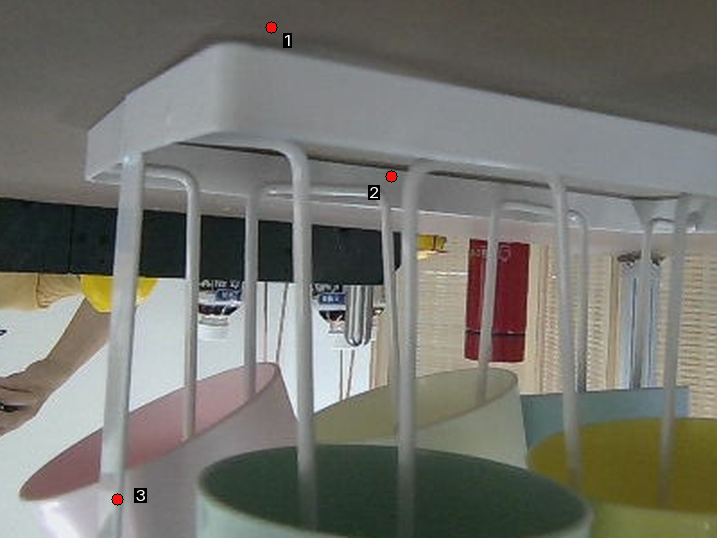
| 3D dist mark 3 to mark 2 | 0.147 metres |
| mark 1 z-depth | 0.124 metres |
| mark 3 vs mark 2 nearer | mark 3 |
